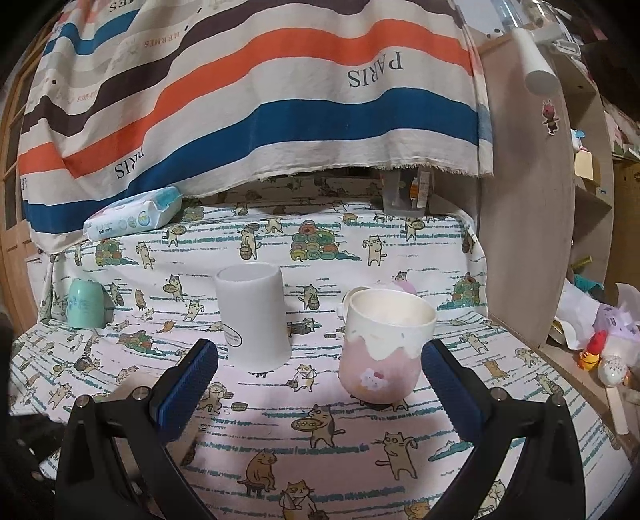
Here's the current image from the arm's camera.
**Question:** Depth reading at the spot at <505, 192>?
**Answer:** 12.1 in

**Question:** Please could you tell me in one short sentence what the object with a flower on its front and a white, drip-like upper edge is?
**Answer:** It is a pink and white mug.

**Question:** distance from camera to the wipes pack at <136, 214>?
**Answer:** 12.9 in

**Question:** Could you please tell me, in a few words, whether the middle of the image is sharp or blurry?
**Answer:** Reasonably sharp

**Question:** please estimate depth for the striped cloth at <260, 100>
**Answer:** 11.1 in

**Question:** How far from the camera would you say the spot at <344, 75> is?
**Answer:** 12.4 in

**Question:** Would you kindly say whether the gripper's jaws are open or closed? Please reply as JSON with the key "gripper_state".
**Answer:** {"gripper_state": "open"}

